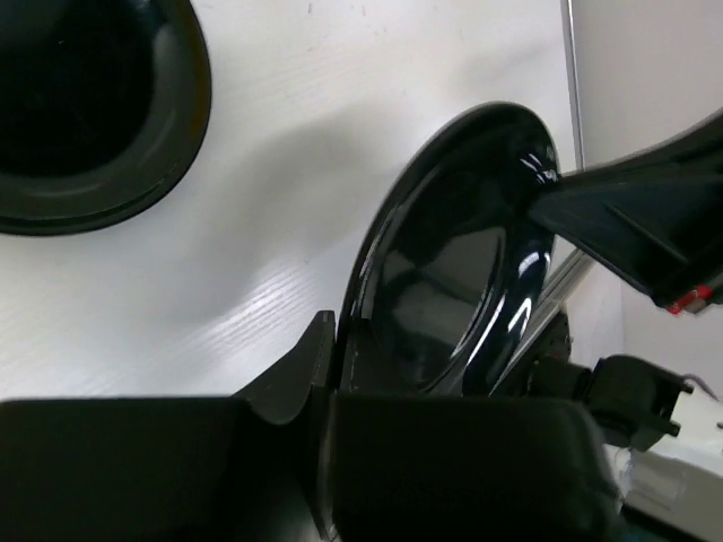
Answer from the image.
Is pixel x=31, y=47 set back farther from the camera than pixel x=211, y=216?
no
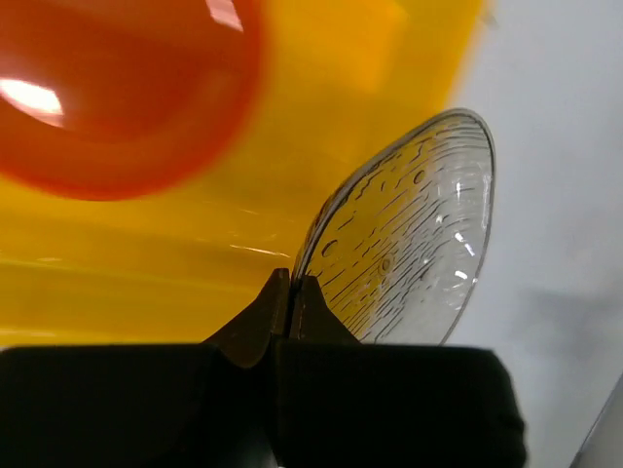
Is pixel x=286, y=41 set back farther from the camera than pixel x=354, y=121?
no
